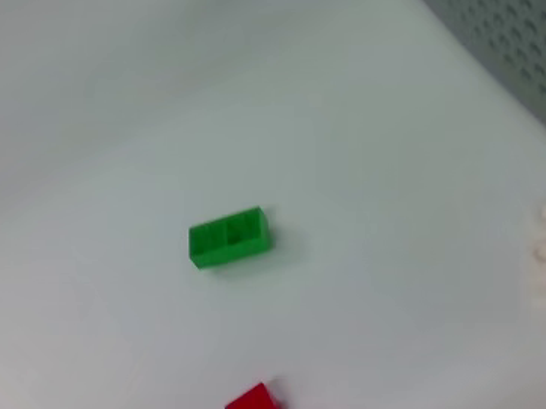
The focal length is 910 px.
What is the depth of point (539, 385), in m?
0.293
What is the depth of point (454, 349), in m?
0.312
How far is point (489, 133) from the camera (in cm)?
36.3
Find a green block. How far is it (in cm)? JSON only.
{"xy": [228, 236], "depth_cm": 36.9}
